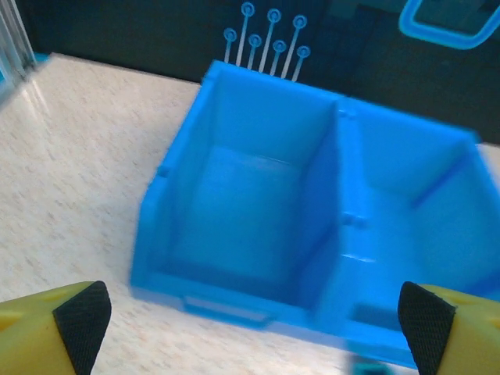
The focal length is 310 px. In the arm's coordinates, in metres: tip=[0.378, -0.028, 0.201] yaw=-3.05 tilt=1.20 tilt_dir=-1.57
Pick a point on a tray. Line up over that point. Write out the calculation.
Tray: pixel (312, 211)
Going straight down, the gripper lands: below the picture
Gap right in the picture ≈ 0.093 m
Gap up in the picture ≈ 0.150 m
Picture right, in the arm's axes = (cos(yaw), sin(yaw)) = (cos(-3.05), sin(-3.05)) = (-0.996, -0.091)
Picture up, in the arm's axes = (-sin(yaw), cos(yaw)) = (0.091, -0.996)
Move = gap right × picture right + gap up × picture up = 0.093 × (-0.996, -0.091) + 0.150 × (0.091, -0.996) = (-0.079, -0.158) m
Target = tip + move = (0.378, -0.028) + (-0.079, -0.158) = (0.299, -0.186) m
Distance to move = √((-0.079)² + (-0.158)²) = 0.177 m
Lined up before the move (within 0.02 m)? 0.177 ≥ 0.02, so no
